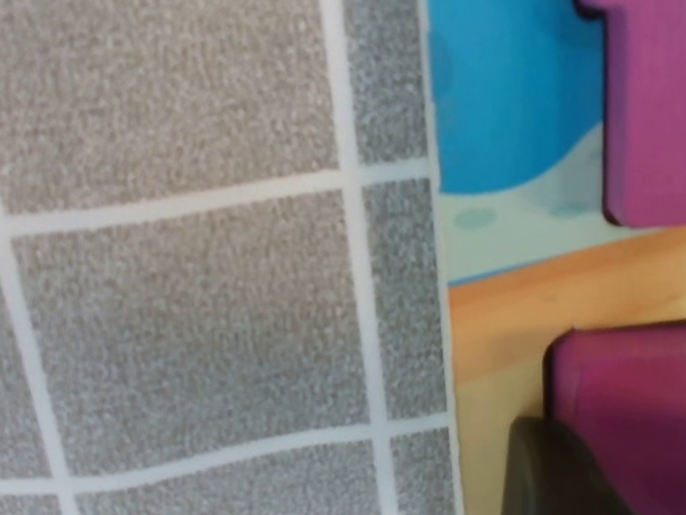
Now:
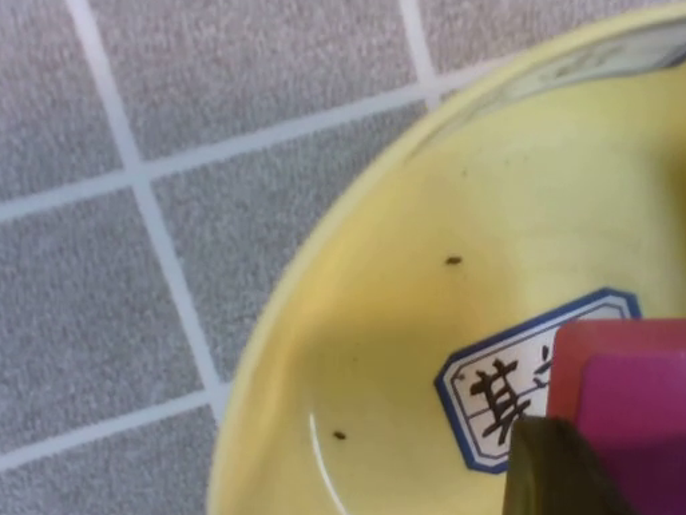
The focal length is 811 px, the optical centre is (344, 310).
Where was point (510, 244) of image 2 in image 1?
out of view
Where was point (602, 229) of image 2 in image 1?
out of view
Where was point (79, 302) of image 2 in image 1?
out of view
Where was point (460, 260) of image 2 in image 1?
out of view
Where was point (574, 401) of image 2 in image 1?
moved
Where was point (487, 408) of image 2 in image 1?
out of view
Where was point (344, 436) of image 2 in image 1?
out of view
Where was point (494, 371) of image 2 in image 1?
out of view
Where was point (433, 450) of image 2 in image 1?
out of view
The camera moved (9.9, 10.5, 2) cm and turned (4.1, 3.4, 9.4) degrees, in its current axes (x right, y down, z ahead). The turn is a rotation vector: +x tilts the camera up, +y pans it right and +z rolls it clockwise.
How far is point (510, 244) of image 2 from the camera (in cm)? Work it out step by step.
Match in image 1: out of view, so can't triangulate
Depth ≈ 13.5 cm
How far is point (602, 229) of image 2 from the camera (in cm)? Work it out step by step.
Match in image 1: out of view, so can't triangulate
Depth ≈ 13.6 cm
